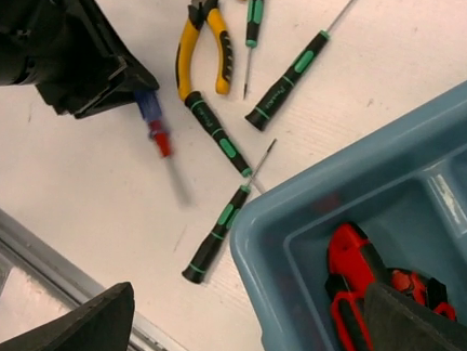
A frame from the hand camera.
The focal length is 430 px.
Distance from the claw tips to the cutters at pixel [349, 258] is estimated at 16.5 cm.
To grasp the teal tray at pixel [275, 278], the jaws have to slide right.
